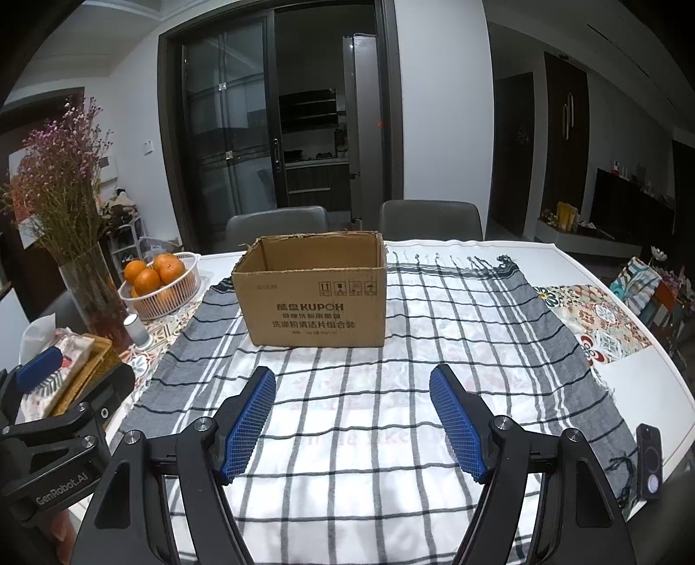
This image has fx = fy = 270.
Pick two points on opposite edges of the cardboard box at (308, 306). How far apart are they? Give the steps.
True span: about 20.3 cm
Edges: (308, 234), (309, 346)
Span in pixels = sqrt((309 - 308)^2 + (346 - 234)^2) = 112 px
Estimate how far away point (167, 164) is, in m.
1.312
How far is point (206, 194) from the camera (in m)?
1.578
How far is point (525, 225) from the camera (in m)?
2.545
